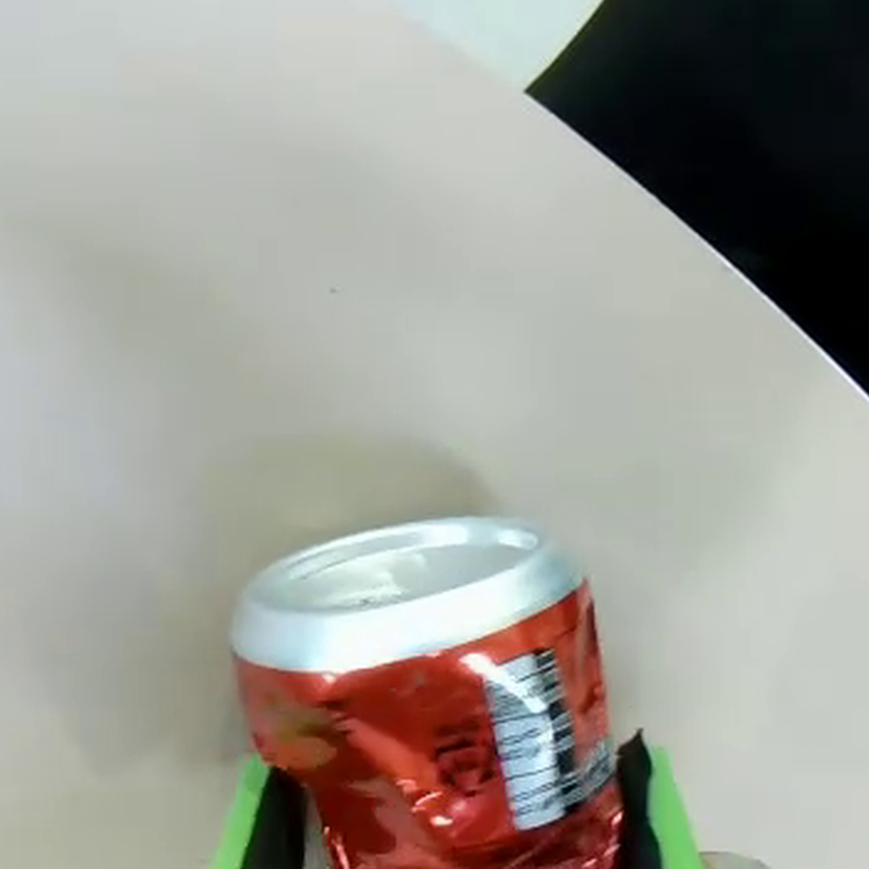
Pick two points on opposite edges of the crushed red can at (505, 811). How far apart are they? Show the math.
Physical size ≈ 4.3 cm
Edges: (326, 838), (615, 796)
Apparent size = √((615 - 326)² + (838 - 796)²) = 292 px
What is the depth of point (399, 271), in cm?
14.4
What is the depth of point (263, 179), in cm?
13.6
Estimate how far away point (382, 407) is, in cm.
14.8
